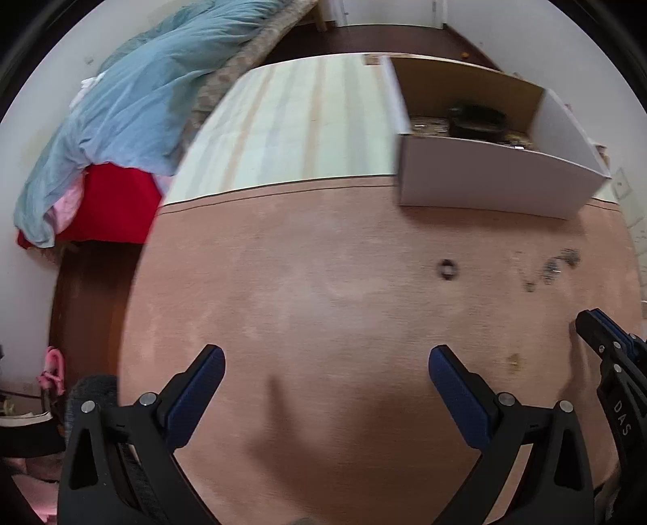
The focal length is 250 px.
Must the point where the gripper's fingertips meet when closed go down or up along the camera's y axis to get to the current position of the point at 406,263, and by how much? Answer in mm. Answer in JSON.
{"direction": "up", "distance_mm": 42}

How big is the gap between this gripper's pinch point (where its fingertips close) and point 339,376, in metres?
0.04

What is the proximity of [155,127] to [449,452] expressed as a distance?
1.545 ft

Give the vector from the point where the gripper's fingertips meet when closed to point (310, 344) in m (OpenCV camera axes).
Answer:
(-0.009, 0.011, 0.025)

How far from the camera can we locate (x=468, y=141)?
0.10m

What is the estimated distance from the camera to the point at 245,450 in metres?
0.14

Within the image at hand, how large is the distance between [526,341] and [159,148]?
18.28 inches

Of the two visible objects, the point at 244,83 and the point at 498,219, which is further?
the point at 244,83

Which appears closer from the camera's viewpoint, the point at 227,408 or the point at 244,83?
the point at 227,408

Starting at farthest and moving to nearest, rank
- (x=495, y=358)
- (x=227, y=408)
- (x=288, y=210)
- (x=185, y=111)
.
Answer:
1. (x=185, y=111)
2. (x=288, y=210)
3. (x=227, y=408)
4. (x=495, y=358)

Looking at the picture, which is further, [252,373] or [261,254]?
[261,254]

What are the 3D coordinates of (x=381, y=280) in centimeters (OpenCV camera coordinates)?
(3.7, 0.4, 16.1)

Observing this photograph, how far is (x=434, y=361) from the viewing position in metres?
0.10

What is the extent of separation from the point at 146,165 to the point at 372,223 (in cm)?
33.4

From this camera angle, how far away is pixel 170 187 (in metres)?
0.24

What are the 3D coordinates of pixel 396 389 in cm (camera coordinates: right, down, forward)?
(4.4, 7.1, 13.7)

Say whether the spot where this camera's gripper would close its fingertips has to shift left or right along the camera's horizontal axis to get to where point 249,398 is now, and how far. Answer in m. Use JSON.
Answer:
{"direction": "left", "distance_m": 0.052}

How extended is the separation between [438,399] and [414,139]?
152mm

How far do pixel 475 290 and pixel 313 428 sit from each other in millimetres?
140

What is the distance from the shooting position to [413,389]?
0.442 feet

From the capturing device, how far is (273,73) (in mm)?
289

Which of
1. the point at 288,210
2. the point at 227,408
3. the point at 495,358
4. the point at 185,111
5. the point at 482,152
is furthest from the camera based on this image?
the point at 185,111

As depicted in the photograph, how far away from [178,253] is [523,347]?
0.957 ft

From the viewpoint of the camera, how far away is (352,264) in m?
0.17

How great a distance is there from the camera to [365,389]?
5.52 inches

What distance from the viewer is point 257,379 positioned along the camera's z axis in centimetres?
15.4

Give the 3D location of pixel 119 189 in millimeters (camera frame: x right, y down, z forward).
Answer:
(-401, -165, 340)
